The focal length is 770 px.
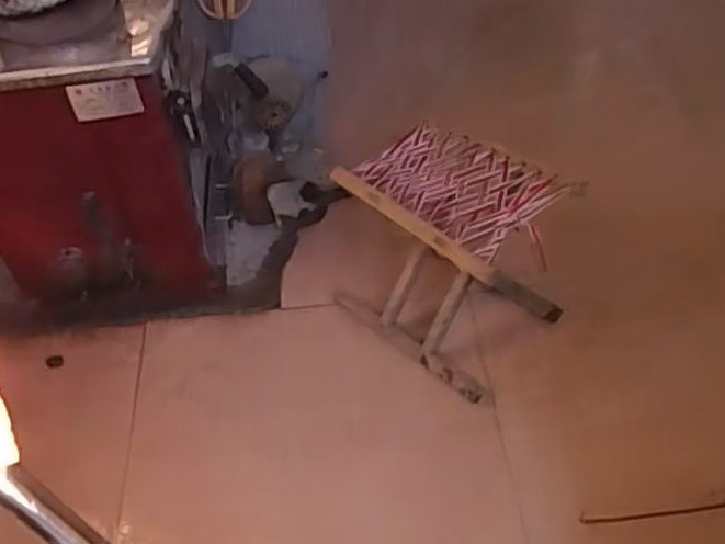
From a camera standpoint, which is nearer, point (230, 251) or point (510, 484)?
point (510, 484)

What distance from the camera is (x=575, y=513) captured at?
1.15 m

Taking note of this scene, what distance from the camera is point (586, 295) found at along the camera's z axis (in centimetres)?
145.6

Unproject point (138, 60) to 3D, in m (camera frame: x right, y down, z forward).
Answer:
(-0.318, -0.300, 1.070)

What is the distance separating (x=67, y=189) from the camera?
3.977 ft

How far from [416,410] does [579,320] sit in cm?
36.5

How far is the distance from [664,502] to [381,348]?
50.7cm

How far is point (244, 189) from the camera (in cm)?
159.1

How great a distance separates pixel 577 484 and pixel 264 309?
63.1cm

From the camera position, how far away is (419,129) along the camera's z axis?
1.30m

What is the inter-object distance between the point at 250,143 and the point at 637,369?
88.5 cm

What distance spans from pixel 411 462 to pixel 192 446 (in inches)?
14.33

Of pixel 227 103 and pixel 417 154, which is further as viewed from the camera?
pixel 227 103

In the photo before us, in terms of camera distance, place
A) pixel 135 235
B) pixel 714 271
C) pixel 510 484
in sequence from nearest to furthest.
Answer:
pixel 510 484 → pixel 135 235 → pixel 714 271

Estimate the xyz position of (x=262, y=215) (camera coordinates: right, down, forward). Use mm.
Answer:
(-211, -119, 1604)

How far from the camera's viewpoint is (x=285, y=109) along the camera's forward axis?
1.55 m

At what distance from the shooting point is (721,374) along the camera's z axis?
1306 millimetres

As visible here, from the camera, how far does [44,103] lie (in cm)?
111.3

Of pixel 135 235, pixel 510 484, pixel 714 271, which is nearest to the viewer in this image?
pixel 510 484

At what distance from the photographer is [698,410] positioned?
1270mm

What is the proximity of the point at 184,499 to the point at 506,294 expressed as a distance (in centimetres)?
67.7

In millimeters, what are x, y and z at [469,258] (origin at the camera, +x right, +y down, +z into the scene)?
(154, -20, 1110)

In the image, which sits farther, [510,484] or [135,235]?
[135,235]
